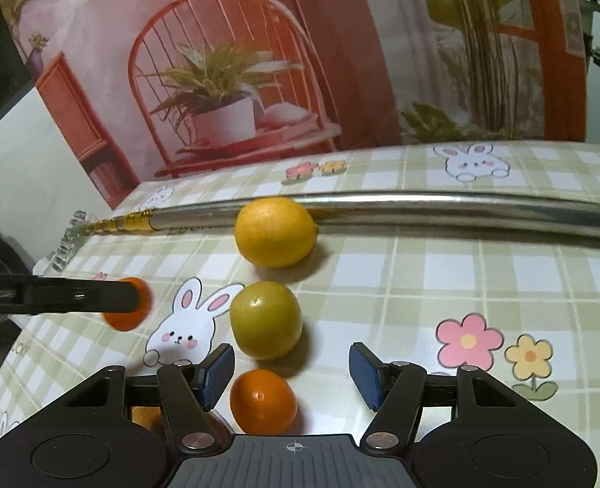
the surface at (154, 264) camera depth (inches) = 13.0
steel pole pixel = (451, 211)
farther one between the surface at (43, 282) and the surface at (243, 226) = surface at (243, 226)
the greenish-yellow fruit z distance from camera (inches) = 6.8
